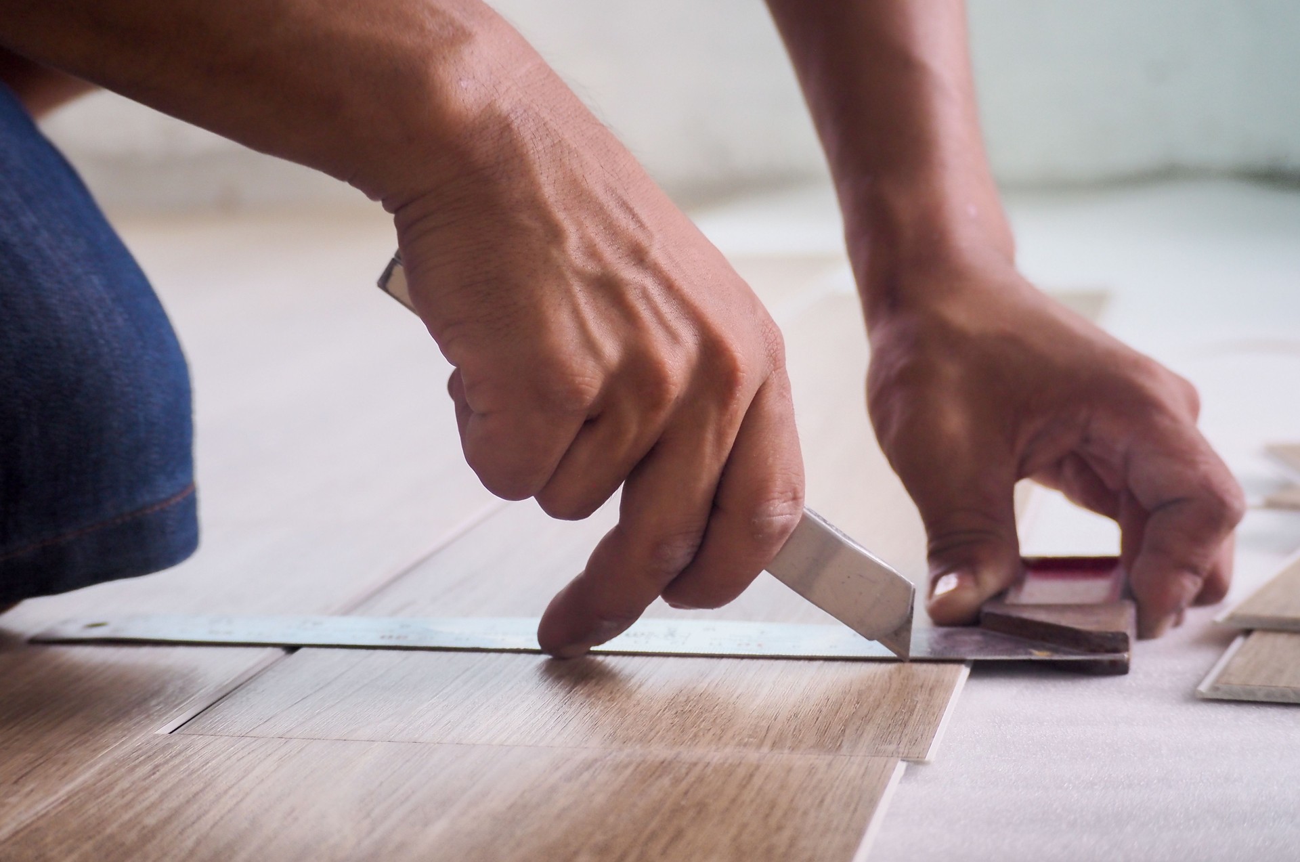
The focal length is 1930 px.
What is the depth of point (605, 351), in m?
0.450
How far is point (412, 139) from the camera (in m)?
0.442
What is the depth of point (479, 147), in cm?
44.4
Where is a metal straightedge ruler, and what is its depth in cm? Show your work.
Position in the image: (521, 638)
Edges: (30, 638), (1106, 654)
Apparent size = sqrt((1106 - 30)^2 + (654 - 638)^2) = 1076 px
Actual size ≈ 31.0 cm
Depth = focal length * actual size / apparent size = 1930 * 31.0 / 1076 = 55.6 cm
